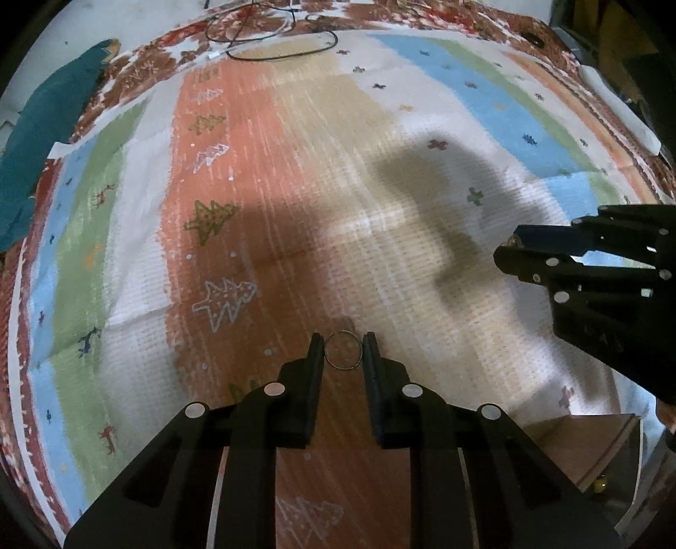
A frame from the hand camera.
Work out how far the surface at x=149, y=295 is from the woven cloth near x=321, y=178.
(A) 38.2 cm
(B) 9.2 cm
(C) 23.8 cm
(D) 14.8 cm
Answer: (D)
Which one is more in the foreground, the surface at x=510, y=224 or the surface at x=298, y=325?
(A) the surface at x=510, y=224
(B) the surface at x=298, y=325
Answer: (B)
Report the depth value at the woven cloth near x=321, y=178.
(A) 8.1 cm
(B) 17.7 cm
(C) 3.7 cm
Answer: (B)
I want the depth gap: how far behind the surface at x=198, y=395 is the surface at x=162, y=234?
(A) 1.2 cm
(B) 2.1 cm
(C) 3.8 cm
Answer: (C)
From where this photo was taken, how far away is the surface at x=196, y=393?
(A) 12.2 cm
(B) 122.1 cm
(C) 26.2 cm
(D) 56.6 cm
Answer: (A)
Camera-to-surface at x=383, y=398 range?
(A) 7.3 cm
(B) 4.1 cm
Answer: (A)
